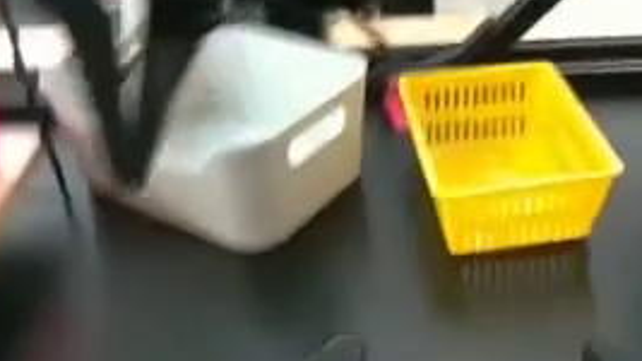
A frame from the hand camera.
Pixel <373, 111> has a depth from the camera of 0.646 metres.
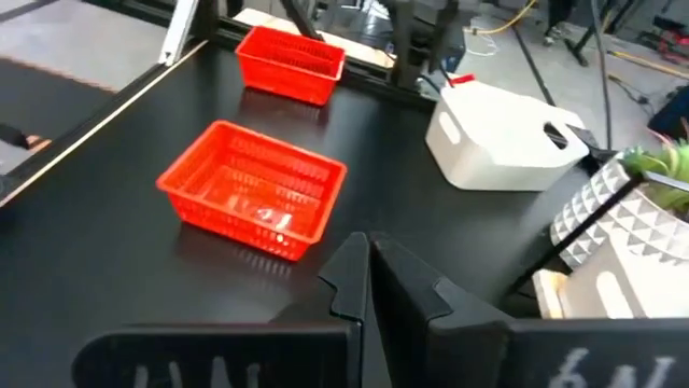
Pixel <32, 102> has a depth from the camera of 1.647 metres.
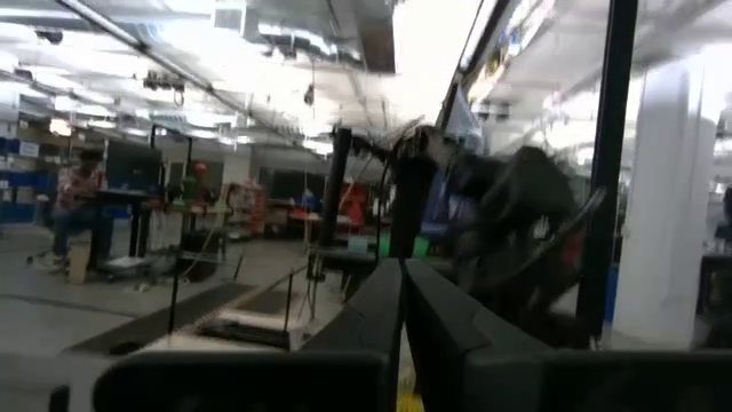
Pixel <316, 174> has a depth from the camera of 5.262 metres.
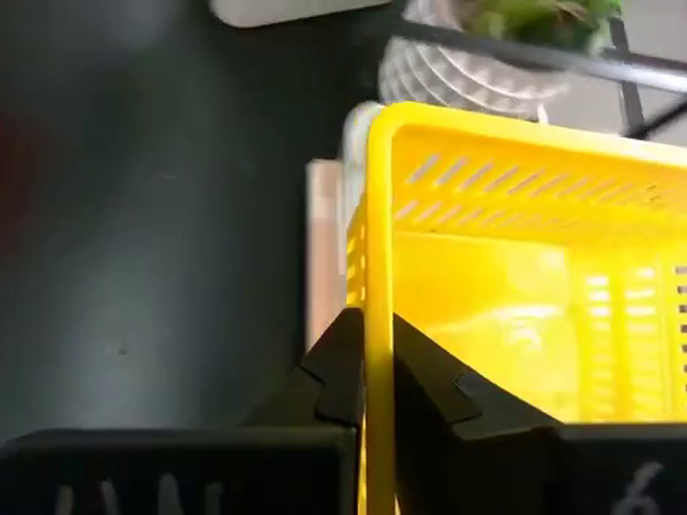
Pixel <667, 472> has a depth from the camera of 0.036 metres.
